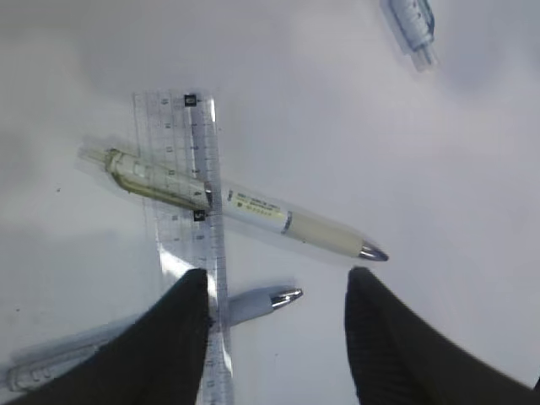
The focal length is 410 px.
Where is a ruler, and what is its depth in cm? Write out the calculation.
Position in the image: (175, 121)
Endpoints: (158, 250), (223, 245)
Size in pixels = √((223 - 158)² + (250 - 245)²) = 65 px
Actual size ≈ 3.0 cm
Depth = focal length · actual size / size in pixels = 410 · 3.0 / 65 = 18.9 cm
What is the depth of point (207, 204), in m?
0.188
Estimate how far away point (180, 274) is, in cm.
19.8
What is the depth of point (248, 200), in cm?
19.2
